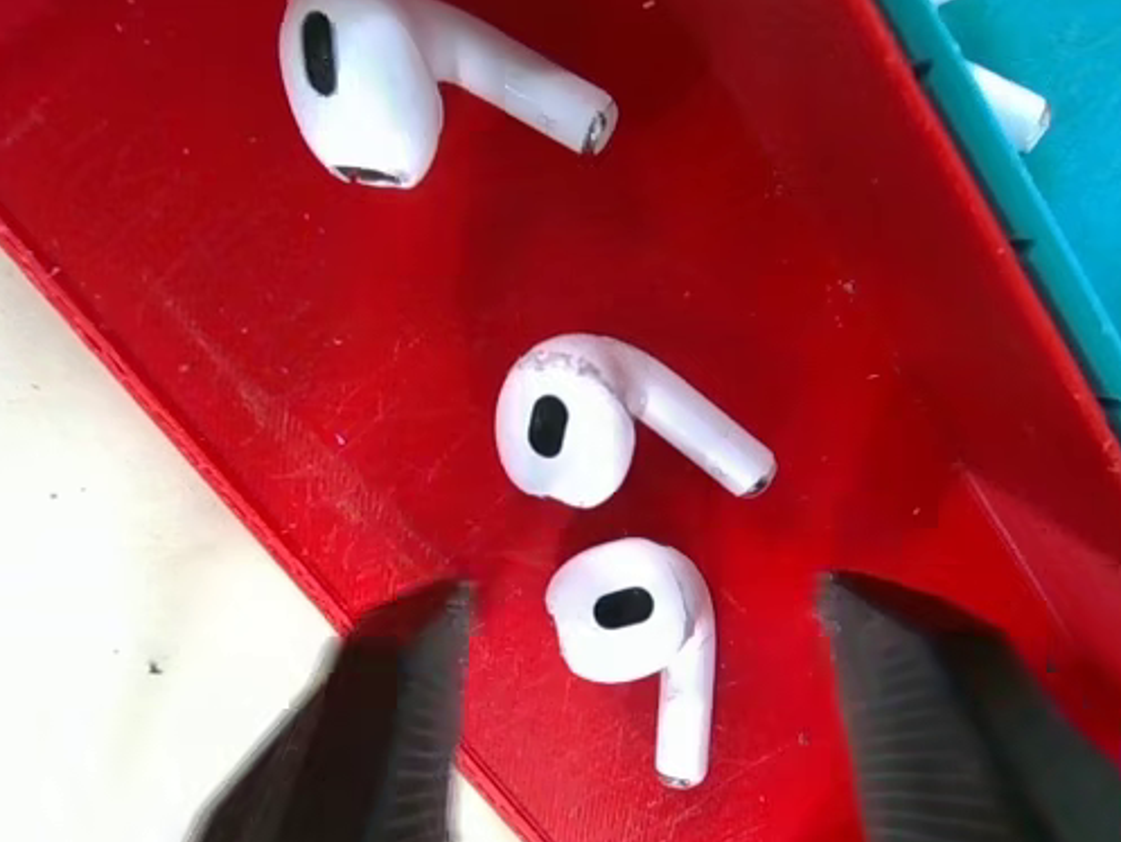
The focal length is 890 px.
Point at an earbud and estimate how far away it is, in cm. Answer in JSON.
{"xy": [366, 53], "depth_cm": 9.3}
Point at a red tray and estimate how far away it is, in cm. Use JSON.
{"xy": [781, 224], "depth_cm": 11.9}
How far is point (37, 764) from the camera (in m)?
0.13
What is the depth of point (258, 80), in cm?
10.8
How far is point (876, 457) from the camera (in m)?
0.13
